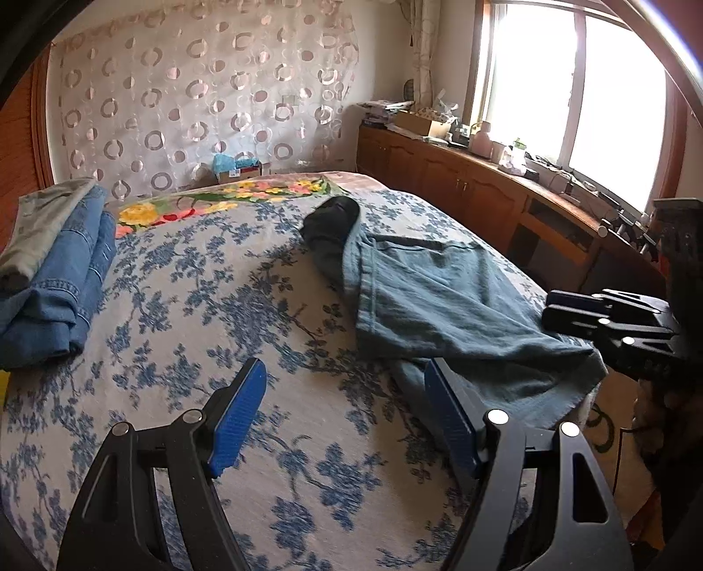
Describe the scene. This is a bedroom with a large bed, where one garment lies spread out and others are stacked folded at the left. A long wooden cabinet with assorted items on top runs beneath a bright window. Black gripper fingers with blue pads are visible in the foreground.
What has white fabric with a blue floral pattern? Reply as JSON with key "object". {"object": "bed sheet"}
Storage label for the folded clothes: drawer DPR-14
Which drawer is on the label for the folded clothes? The label says drawer DPR-14.
Who's closer to the camera, pixel [286, 220] or the wooden cabinet near [483, 198]? Pixel [286, 220]
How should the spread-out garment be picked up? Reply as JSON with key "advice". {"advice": "Pinch a raised fold or loose edge gently, avoid gripping the sheet underneath, and lift slowly."}
Depth to pixel [411, 115], please. A rough figure will do. 149 cm
What's the camera's distance to pixel [396, 133]? A rough figure will do. 161 cm
How much distance separates the camera from pixel [314, 443]? A rough figure will do. 15 cm
